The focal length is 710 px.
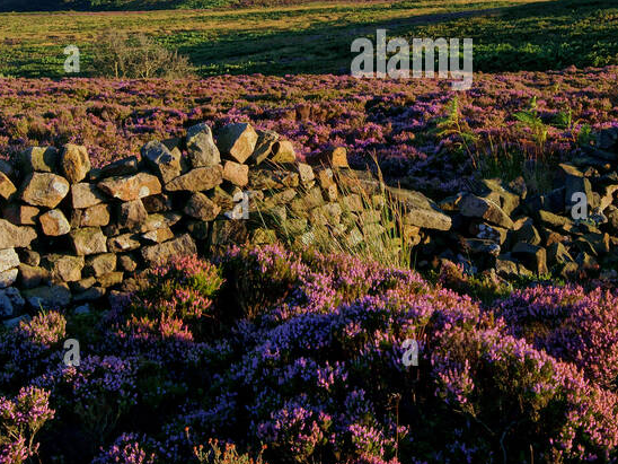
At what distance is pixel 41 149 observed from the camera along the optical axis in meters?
6.54

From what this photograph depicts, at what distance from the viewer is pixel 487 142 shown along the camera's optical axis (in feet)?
38.6

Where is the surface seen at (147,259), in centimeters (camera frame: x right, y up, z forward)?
(-138, -20, 661)

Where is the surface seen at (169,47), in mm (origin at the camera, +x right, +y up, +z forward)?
(-9276, 12444, 48162)

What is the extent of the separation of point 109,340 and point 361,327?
71.6 inches

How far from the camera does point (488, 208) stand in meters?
7.60

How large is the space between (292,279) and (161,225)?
1.50 meters

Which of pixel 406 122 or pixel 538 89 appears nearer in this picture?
pixel 406 122

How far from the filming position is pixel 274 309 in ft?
18.4

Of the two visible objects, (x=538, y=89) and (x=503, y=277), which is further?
(x=538, y=89)

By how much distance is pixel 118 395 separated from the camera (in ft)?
15.8

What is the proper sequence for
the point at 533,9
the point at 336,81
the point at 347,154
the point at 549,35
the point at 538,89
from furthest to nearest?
the point at 533,9 → the point at 549,35 → the point at 336,81 → the point at 538,89 → the point at 347,154

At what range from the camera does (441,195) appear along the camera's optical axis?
928cm

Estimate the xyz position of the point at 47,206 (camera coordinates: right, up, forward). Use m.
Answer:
(-2.16, 0.26, 6.39)

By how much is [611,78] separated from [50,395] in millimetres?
20280

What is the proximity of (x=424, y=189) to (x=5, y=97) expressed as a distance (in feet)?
50.3

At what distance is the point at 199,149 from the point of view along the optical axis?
6.85 m

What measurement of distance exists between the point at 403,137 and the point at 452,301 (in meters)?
7.95

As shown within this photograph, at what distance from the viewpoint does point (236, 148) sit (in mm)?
7033

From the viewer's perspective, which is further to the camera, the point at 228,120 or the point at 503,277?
the point at 228,120

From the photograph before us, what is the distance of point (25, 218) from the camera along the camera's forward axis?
250 inches

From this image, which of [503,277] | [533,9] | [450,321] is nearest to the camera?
[450,321]

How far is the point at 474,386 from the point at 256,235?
2796 millimetres
